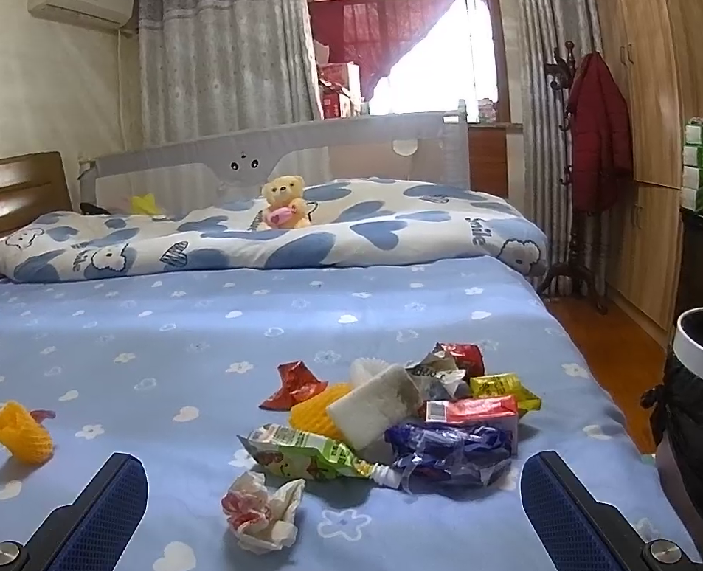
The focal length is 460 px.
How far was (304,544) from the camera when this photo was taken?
300mm

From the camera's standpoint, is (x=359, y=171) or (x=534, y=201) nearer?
(x=359, y=171)

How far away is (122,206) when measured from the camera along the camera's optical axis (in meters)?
2.003

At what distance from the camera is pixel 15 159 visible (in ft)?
5.361

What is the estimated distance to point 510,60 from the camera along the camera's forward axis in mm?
2246

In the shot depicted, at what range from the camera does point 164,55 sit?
7.952 feet

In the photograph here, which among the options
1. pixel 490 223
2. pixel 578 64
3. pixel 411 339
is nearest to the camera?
pixel 411 339

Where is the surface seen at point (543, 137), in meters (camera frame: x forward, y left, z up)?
(2.226, -1.030, 0.811)

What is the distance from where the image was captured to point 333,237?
124.4 cm

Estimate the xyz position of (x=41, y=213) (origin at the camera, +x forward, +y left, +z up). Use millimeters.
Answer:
(1793, 1458, 377)

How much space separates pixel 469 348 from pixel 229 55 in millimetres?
2531

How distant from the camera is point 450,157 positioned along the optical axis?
5.651 feet

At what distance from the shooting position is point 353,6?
301.4 cm

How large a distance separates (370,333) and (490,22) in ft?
7.616

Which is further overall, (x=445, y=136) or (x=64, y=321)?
(x=445, y=136)

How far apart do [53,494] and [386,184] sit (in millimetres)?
1472

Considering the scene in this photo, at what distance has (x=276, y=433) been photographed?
0.404 m

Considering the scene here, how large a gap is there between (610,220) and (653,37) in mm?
1070

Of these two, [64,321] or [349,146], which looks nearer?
[64,321]

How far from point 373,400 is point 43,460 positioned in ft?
1.289

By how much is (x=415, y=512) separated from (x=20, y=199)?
2.139m

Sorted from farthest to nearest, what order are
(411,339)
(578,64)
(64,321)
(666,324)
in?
(578,64), (666,324), (64,321), (411,339)

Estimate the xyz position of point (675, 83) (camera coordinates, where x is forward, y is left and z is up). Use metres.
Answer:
(1.366, -1.302, 0.846)
